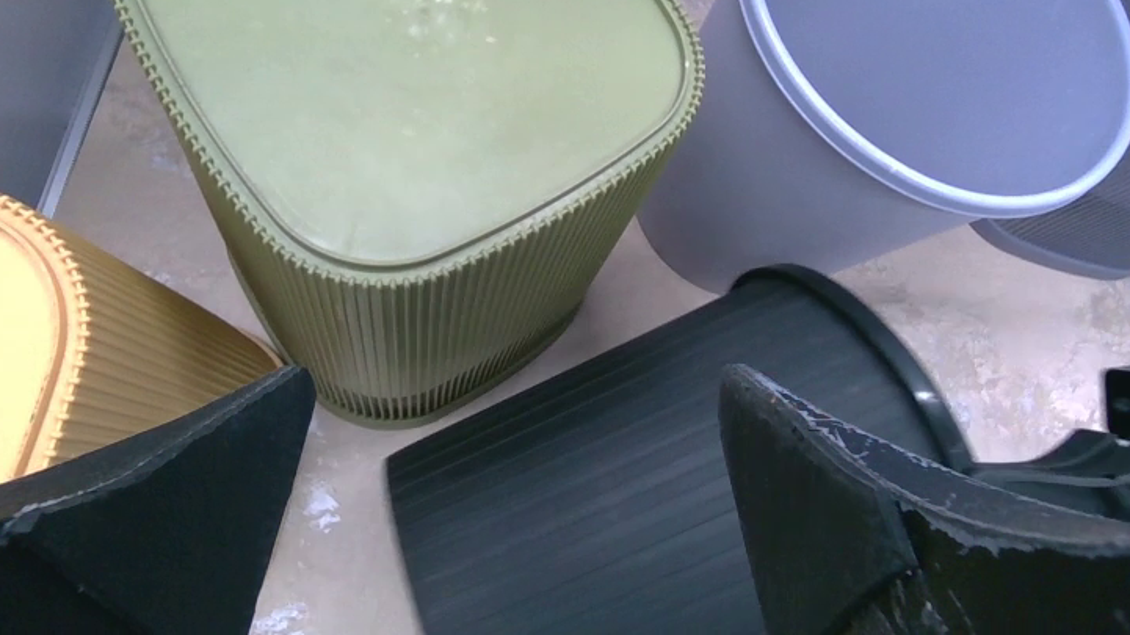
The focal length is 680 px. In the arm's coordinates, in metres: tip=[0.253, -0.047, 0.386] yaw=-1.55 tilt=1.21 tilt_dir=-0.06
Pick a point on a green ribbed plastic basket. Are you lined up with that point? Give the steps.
Green ribbed plastic basket: at (416, 46)
Spot straight below the gripper: (478, 420)
Offset right in the picture ≈ -0.030 m
Offset up in the picture ≈ 0.139 m
Picture right, in the arm's axes = (cos(yaw), sin(yaw)) = (cos(-1.55), sin(-1.55)) = (0.021, -1.000)
Picture up, in the arm's axes = (-sin(yaw), cos(yaw)) = (1.000, 0.021)
Move = offset right × picture right + offset up × picture up = -0.030 × (0.021, -1.000) + 0.139 × (1.000, 0.021) = (0.138, 0.033) m
Goal = tip + move = (0.253, -0.047) + (0.138, 0.033) = (0.391, -0.014) m
Length of the move = √(0.138² + 0.033²) = 0.142 m
Lined up (within 0.02 m)? 0.142 ≥ 0.02, so no
